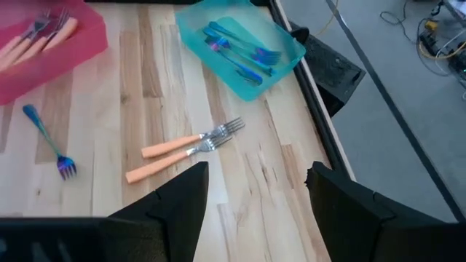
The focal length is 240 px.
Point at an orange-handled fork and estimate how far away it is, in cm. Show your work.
Pixel: (226, 129)
Endpoints: (142, 155), (243, 123)
Apparent size = sqrt((243 - 142)^2 + (155 - 123)^2) = 106 px
Physical size ≈ 20.7 cm
Depth = focal length * physical size / apparent size = 240 * 20.7 / 106 = 46.9 cm
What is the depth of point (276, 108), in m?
0.535
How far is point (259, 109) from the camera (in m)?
0.526
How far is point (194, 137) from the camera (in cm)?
46.0
